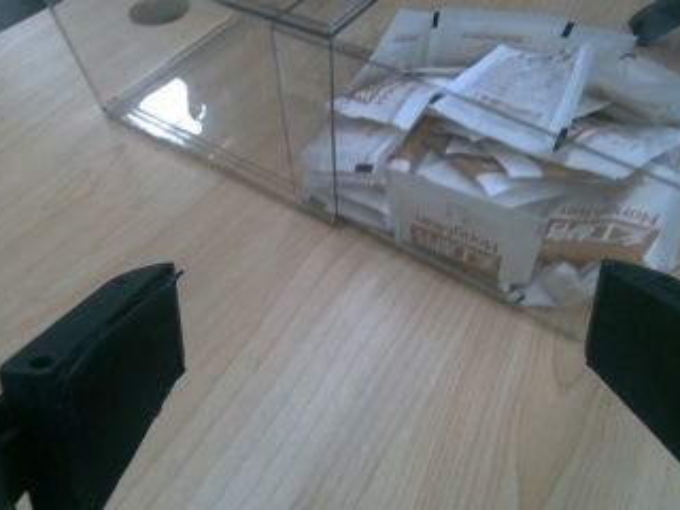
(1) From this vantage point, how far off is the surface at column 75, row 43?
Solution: 0.257 meters
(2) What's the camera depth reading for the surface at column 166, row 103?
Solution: 0.304 meters
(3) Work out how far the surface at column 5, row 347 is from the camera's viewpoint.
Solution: 0.207 meters
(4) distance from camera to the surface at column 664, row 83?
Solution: 0.209 meters
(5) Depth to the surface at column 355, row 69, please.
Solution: 0.230 meters
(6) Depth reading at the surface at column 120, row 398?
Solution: 0.071 meters
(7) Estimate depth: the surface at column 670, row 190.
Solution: 0.180 meters
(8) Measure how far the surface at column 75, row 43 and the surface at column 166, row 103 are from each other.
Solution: 0.062 meters
